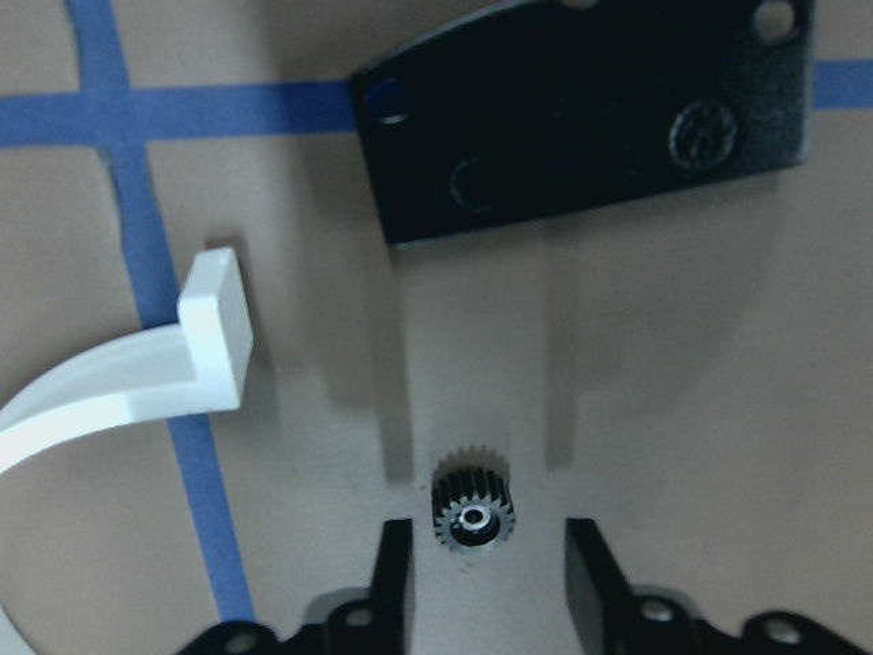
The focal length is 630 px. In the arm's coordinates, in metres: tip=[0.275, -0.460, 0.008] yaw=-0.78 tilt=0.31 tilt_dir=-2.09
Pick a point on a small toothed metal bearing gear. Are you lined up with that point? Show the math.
Small toothed metal bearing gear: at (474, 515)
Where the gripper would land: (486, 541)
Error right in the image ≈ -0.003 m
Error up in the image ≈ 0.006 m
Image right, in the arm's axes = (cos(yaw), sin(yaw)) = (cos(-0.78), sin(-0.78)) = (0.711, -0.703)
Image up, in the arm's axes = (-sin(yaw), cos(yaw)) = (0.703, 0.711)
Move = error right × image right + error up × image up = -0.003 × (0.711, -0.703) + 0.006 × (0.703, 0.711) = (0.002, 0.006) m
New position = tip + move = (0.275, -0.460) + (0.002, 0.006) = (0.277, -0.454) m
Distance to move = √(0.002² + 0.006²) = 0.006 m
Lined up (within 0.02 m)? 0.006 < 0.02, so yes
